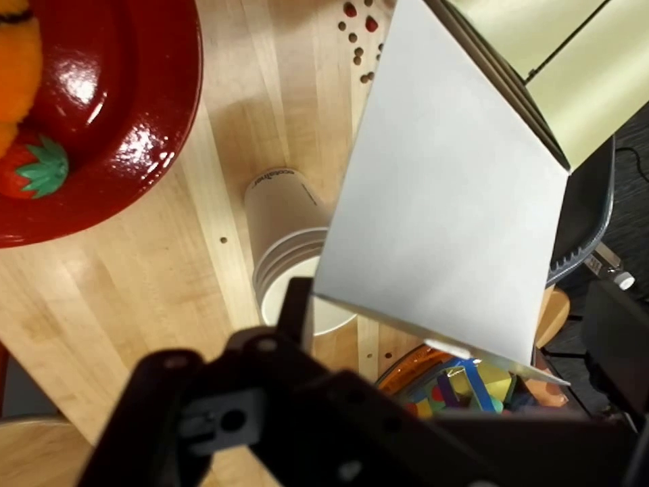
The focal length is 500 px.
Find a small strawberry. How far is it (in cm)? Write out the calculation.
Location: (26, 174)
Opposite edges: (8, 196), (54, 141)
Size in the image = sqrt((54 - 8)^2 + (196 - 141)^2) = 72 px
Physical size: about 4.0 cm
Distance = focal length * physical size / size in the image = 500 * 4.0 / 72 = 27.8 cm
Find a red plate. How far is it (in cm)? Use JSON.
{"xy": [117, 100], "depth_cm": 30.6}
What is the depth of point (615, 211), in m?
2.335
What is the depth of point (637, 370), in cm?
13.0
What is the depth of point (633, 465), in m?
0.074
